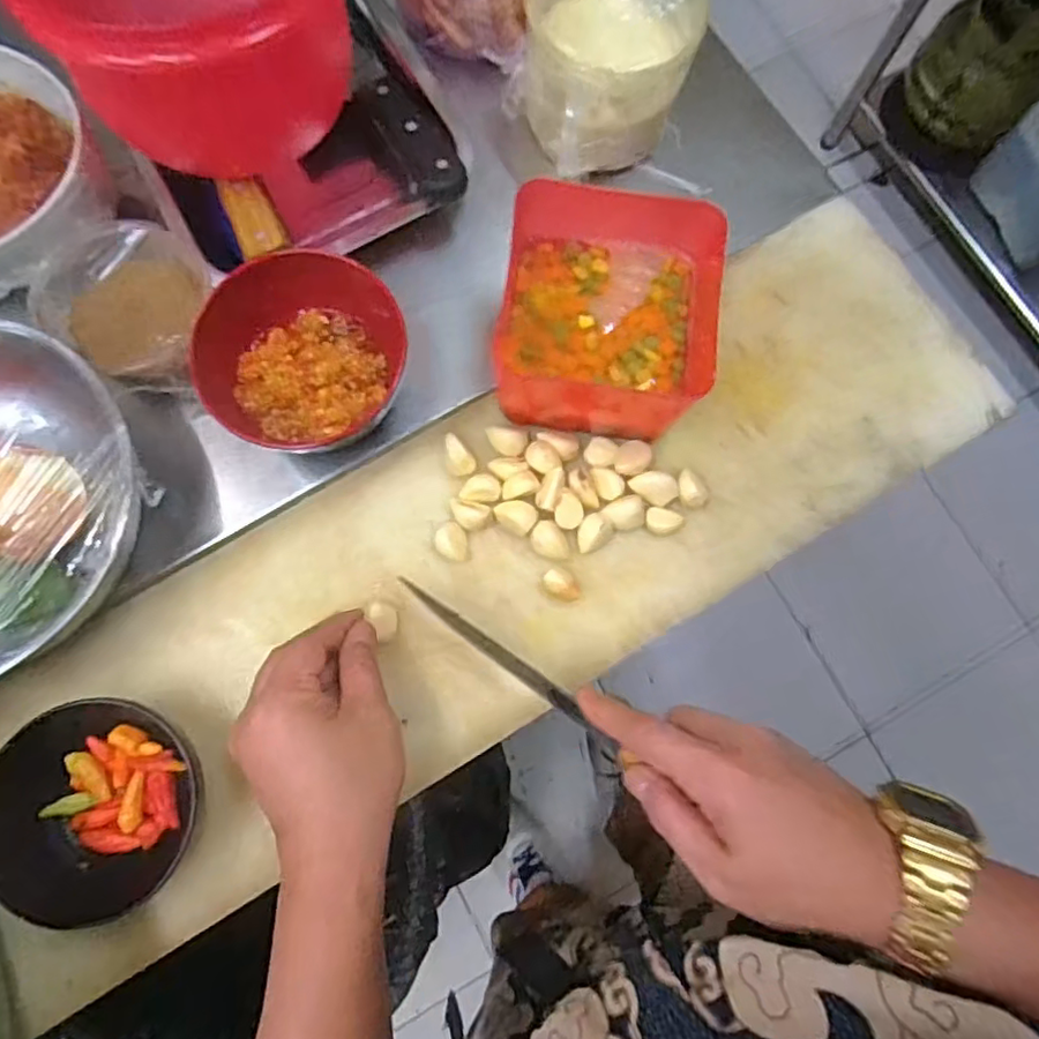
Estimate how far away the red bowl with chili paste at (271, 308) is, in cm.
43.4
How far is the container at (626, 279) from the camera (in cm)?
43.6
